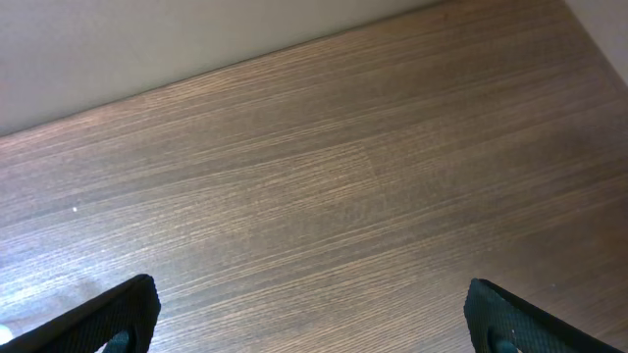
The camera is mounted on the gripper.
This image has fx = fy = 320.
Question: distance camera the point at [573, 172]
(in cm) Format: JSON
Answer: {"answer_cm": 33.5}

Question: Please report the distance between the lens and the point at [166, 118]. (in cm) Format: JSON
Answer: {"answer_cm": 34.6}

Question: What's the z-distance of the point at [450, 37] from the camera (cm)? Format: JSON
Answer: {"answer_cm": 38.5}

